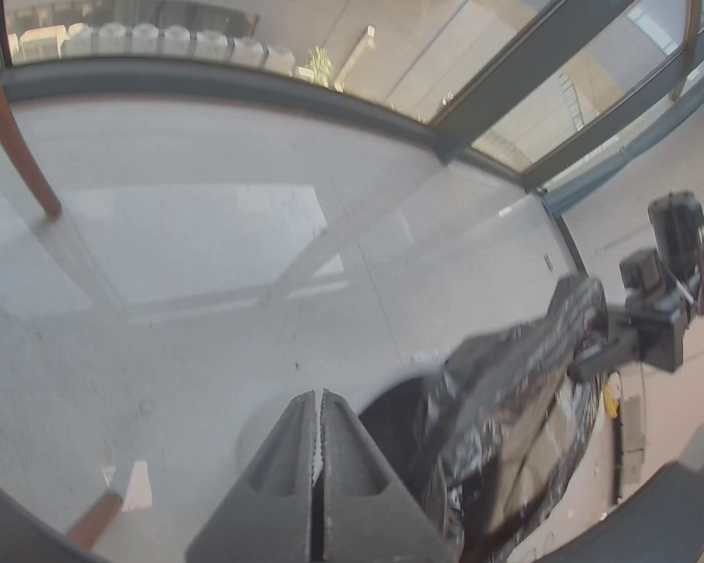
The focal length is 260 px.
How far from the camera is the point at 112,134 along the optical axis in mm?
325

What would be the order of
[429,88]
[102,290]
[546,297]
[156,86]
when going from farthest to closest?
[546,297] → [429,88] → [156,86] → [102,290]

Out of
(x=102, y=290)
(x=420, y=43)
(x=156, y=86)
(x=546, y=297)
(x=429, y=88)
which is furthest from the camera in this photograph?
(x=546, y=297)

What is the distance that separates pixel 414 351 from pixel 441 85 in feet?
3.079

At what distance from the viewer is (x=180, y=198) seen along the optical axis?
0.381 meters

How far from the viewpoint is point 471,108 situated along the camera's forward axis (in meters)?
0.848

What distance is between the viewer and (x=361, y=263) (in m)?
0.583

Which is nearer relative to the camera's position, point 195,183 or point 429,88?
point 195,183

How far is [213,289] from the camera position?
366 millimetres

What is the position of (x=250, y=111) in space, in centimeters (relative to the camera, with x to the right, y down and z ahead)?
(-25.9, -45.6, 56.5)

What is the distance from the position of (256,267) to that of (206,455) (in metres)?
0.306

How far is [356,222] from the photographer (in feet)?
2.055

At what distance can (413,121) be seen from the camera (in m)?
0.933

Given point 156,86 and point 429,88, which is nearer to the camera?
point 156,86

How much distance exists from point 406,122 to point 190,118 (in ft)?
2.538

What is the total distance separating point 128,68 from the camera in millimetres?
316

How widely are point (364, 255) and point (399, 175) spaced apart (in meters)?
0.393

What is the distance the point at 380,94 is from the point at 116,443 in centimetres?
109.0

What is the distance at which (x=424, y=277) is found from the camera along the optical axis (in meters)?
0.703

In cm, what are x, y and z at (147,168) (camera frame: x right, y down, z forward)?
(-37.6, -21.2, 35.8)

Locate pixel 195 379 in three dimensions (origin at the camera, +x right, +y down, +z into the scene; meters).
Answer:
(-0.212, 0.140, 0.303)

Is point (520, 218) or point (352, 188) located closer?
point (352, 188)

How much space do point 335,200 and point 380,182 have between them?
0.671ft
